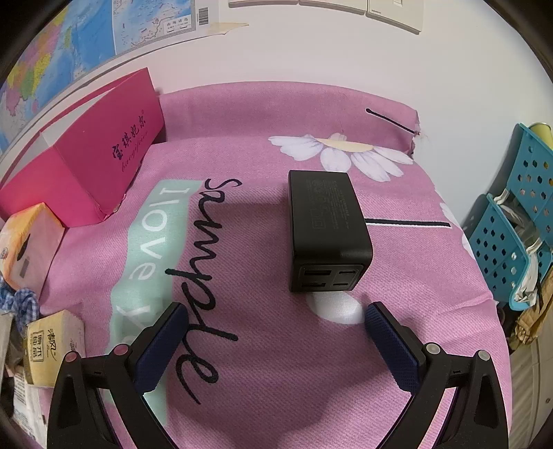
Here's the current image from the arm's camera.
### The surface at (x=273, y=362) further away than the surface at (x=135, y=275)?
no

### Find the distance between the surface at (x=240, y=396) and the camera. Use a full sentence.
The estimated depth of the surface at (x=240, y=396) from the camera is 8 cm.

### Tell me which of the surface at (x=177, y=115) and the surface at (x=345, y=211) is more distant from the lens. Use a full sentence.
Between the surface at (x=345, y=211) and the surface at (x=177, y=115), the one that lies farther from the camera is the surface at (x=177, y=115).

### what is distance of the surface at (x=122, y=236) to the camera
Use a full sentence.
The distance from the camera to the surface at (x=122, y=236) is 13 cm.

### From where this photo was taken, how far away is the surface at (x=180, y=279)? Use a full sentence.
From the lens, the surface at (x=180, y=279) is about 11 cm away.

